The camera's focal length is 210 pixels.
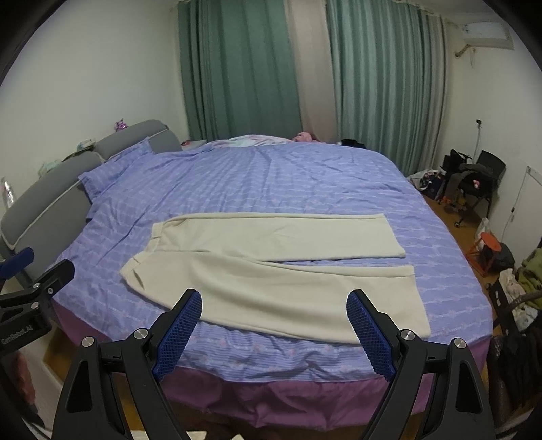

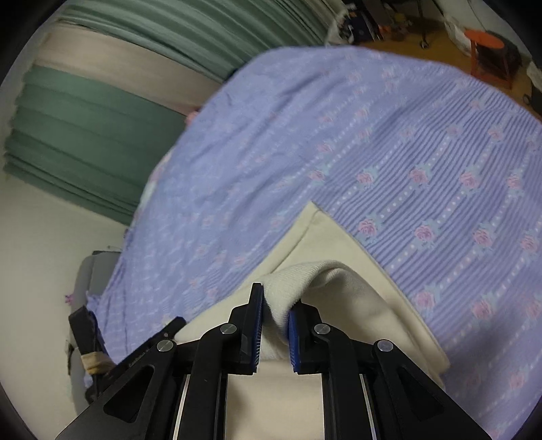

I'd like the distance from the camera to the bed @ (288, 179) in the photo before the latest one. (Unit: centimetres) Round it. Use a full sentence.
The picture puts the bed @ (288, 179) in the photo before the latest one at a depth of 105 centimetres.
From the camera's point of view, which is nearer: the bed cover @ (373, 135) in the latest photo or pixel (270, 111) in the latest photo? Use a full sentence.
Of the bed cover @ (373, 135) in the latest photo and pixel (270, 111) in the latest photo, the camera is closer to the bed cover @ (373, 135) in the latest photo.
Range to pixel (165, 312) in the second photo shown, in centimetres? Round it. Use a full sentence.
The picture puts pixel (165, 312) in the second photo shown at a depth of 42 centimetres.
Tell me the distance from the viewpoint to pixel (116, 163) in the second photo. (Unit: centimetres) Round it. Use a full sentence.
The distance between the camera and pixel (116, 163) in the second photo comes out to 156 centimetres.
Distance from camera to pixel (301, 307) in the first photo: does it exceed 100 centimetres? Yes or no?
no
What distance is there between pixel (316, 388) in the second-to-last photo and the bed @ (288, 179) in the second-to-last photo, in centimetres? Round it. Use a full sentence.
The direct distance between pixel (316, 388) in the second-to-last photo and the bed @ (288, 179) in the second-to-last photo works out to 92 centimetres.
